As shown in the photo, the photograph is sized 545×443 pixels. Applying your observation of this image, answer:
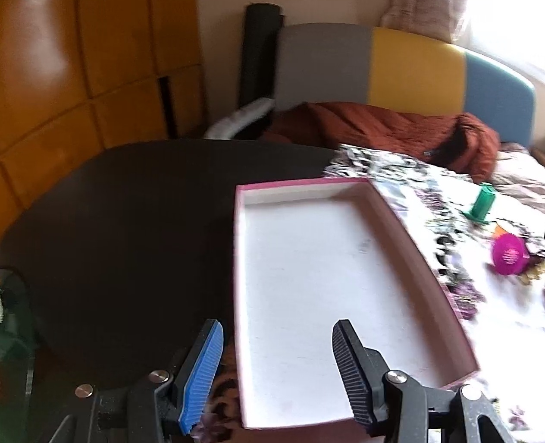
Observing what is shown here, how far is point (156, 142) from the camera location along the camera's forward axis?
2.158 ft

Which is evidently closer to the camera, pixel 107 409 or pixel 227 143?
pixel 107 409

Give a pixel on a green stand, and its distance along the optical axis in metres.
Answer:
(482, 203), 0.329 metres

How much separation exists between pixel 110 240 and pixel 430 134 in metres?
0.839

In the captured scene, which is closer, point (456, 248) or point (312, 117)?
point (456, 248)

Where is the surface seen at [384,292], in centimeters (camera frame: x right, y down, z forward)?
(11.4, 6.9, 24.4)

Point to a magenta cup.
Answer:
(509, 253)

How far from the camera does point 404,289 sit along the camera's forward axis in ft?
0.799

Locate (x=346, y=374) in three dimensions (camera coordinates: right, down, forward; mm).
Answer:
(28, 56, 84)

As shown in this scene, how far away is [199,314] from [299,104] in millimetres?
956

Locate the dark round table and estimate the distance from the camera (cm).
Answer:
[119,229], 36.2 cm

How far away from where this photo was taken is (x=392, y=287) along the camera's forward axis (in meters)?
0.247

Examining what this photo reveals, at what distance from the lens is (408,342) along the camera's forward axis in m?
0.196

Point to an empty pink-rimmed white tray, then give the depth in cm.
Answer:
(414, 253), 25.7 cm

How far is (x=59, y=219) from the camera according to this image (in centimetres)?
40.9

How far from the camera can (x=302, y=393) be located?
0.171 meters

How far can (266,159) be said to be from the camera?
507 millimetres

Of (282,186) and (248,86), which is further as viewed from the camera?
(248,86)

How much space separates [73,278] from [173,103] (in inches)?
42.13

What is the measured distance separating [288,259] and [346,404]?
6.44 inches

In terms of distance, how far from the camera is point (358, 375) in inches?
2.87
